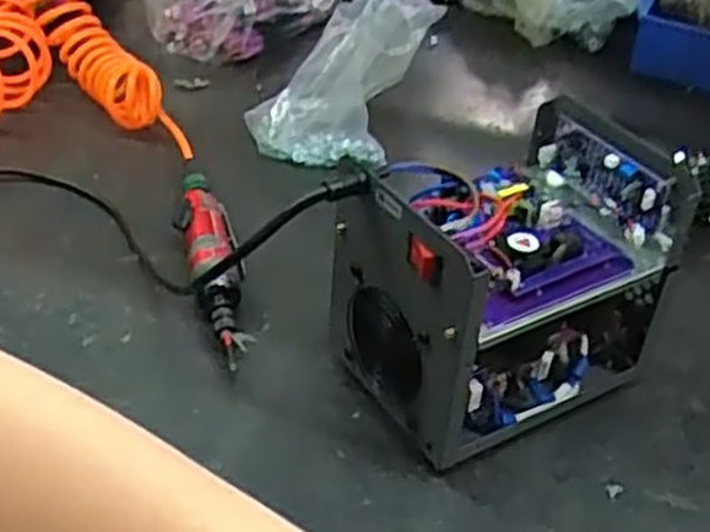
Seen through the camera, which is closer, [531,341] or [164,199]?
[531,341]

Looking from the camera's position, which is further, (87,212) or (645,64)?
(645,64)

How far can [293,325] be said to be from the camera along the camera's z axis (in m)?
0.796

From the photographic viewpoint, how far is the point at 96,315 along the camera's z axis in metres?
0.794

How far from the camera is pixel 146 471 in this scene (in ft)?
0.916

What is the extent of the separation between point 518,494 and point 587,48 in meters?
0.803

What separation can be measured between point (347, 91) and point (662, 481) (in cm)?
56.7

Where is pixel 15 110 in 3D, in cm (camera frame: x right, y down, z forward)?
(-38.7, -17.7, 104.7)

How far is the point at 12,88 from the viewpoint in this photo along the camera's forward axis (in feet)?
3.612

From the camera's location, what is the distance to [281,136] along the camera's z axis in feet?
3.377

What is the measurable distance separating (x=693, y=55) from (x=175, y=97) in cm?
65.8

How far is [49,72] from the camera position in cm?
110.3

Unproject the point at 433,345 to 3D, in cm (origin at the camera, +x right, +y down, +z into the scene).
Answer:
(5.2, 5.3, 62.3)

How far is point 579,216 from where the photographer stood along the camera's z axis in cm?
69.6

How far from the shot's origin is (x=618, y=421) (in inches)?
28.74

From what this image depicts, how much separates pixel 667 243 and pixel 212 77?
2.186ft

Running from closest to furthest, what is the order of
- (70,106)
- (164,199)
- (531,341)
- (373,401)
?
(531,341)
(373,401)
(164,199)
(70,106)

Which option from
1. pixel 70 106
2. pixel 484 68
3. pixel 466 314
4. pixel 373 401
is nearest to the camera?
pixel 466 314

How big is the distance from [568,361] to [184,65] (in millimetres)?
679

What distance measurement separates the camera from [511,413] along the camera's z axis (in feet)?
2.335

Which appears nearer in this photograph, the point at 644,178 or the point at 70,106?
the point at 644,178

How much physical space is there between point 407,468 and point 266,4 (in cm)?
75.9

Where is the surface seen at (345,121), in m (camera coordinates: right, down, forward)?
(-0.011, -0.162, 1.052)
